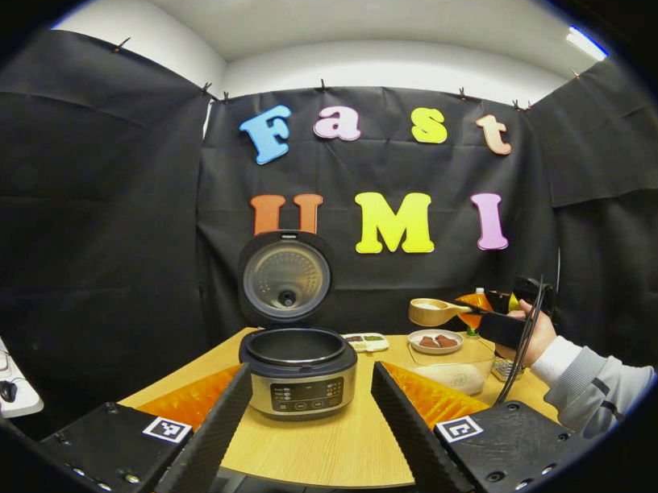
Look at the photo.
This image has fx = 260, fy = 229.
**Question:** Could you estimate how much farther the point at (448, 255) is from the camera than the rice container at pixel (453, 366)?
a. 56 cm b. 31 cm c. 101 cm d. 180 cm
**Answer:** a. 56 cm

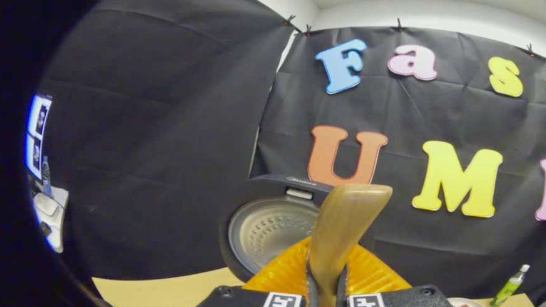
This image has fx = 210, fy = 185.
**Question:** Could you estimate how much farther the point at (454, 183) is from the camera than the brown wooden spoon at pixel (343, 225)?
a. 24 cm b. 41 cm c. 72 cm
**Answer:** b. 41 cm

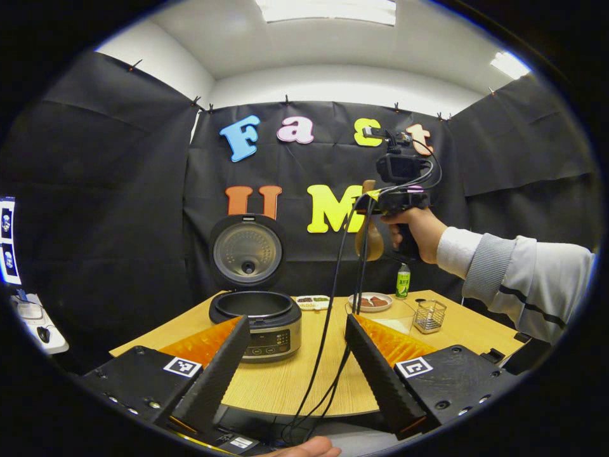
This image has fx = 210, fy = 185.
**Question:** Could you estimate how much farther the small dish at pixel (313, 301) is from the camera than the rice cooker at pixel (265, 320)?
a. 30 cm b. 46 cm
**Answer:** b. 46 cm

